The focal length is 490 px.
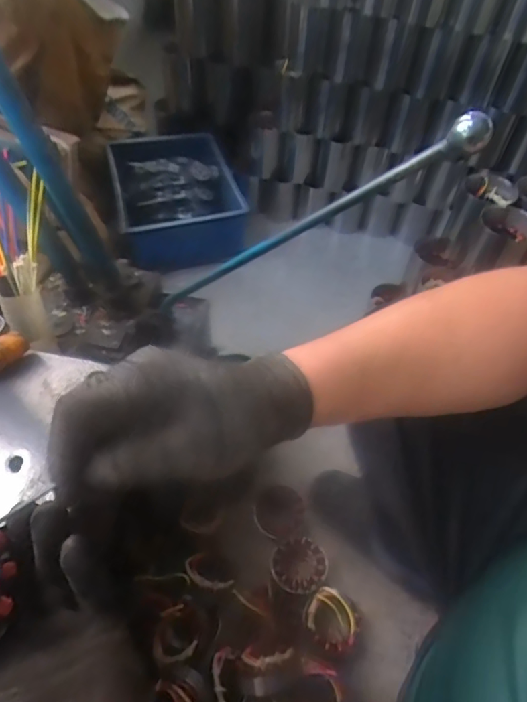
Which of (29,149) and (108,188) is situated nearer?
(29,149)

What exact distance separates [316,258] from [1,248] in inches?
30.11

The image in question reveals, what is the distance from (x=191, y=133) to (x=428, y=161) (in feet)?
3.412

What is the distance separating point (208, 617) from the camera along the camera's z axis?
0.688 meters

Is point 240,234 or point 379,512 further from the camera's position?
point 240,234

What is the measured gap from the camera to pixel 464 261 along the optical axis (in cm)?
87.6

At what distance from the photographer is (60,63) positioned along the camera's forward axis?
2.994 feet

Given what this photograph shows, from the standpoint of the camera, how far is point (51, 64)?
900 millimetres

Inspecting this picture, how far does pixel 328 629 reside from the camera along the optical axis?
2.304 feet

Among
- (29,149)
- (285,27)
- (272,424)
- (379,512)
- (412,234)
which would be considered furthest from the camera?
(412,234)

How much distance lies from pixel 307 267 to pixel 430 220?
0.367 m

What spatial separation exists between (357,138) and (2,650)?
113.5cm

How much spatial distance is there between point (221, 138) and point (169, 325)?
0.771 m

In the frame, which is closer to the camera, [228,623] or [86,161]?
[228,623]

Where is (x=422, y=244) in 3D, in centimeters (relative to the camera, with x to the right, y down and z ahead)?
(30.3, -20.4, 93.1)

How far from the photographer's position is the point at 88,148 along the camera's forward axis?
116.9cm

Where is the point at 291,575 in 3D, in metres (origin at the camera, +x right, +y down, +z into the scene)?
(0.043, 0.346, 0.750)

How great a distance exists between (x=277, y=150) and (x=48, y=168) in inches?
30.18

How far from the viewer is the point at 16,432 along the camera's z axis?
446 mm

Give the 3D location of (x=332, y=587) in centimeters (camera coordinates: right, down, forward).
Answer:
(10.6, 36.3, 74.7)

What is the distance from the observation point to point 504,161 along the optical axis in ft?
3.546

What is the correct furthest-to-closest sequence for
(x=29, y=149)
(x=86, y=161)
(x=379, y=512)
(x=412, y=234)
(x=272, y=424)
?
(x=412, y=234) → (x=86, y=161) → (x=379, y=512) → (x=29, y=149) → (x=272, y=424)

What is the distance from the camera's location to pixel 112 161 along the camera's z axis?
1191 mm
